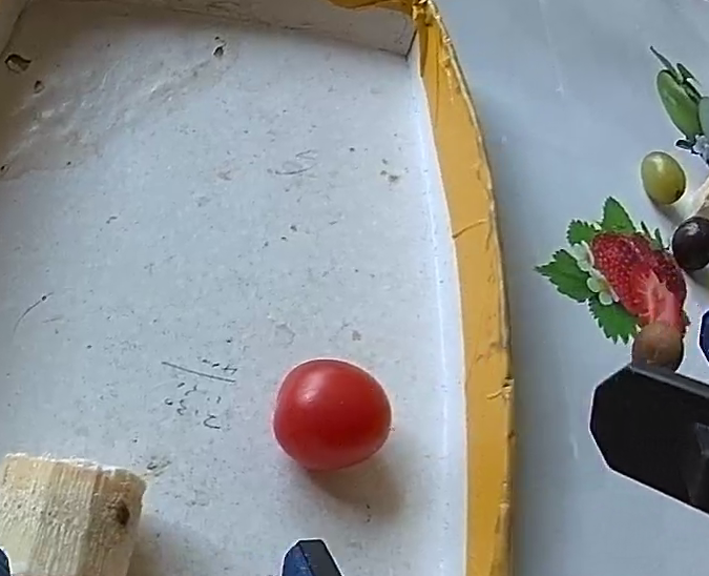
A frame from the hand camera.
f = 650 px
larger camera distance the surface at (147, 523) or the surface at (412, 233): surface at (412, 233)
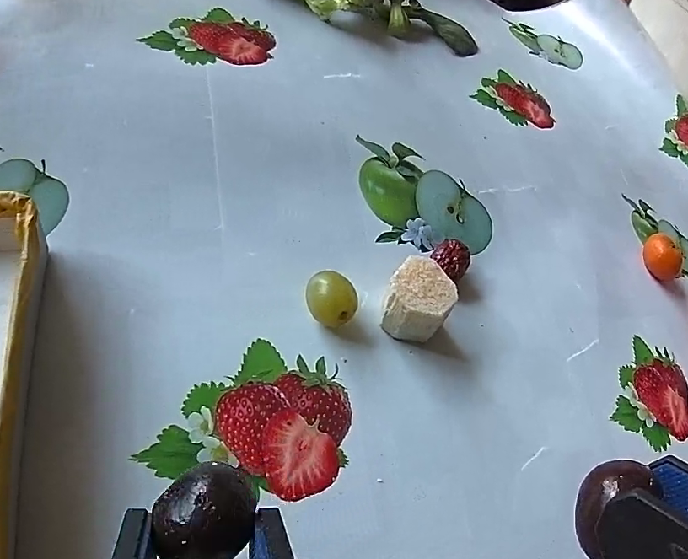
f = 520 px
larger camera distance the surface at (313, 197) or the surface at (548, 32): surface at (548, 32)
